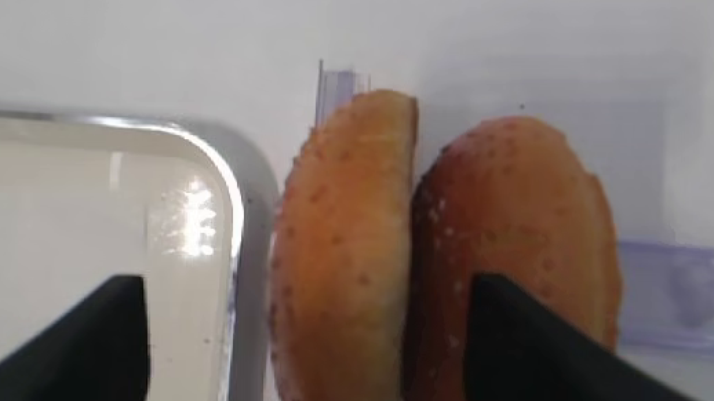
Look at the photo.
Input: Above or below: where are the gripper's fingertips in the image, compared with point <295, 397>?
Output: Above
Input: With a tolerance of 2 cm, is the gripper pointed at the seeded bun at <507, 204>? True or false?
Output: False
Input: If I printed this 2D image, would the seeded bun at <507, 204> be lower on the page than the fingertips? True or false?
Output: False
